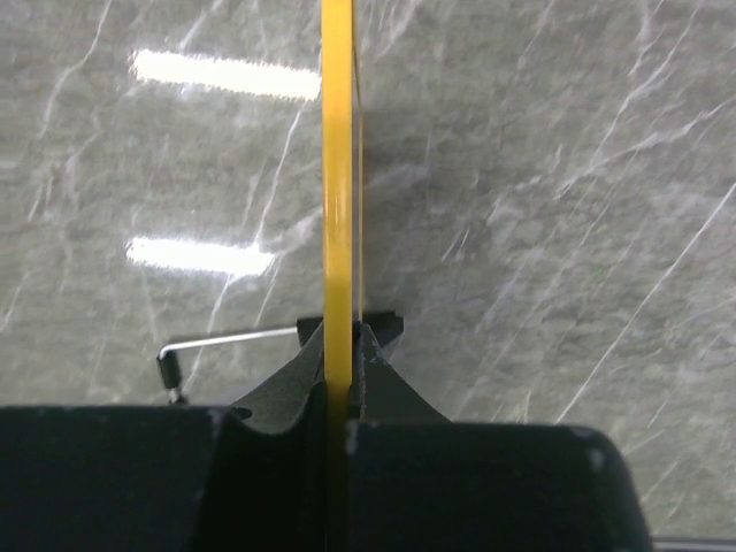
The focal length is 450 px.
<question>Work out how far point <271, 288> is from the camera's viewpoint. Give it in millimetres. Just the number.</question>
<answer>318</answer>
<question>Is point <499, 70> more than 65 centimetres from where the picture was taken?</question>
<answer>no</answer>
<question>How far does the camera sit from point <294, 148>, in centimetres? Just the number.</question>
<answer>28.9</answer>
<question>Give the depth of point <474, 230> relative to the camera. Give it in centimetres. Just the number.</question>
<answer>31.5</answer>
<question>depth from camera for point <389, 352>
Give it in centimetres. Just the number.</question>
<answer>34.0</answer>
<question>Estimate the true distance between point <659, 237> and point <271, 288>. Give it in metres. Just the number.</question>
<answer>0.283</answer>
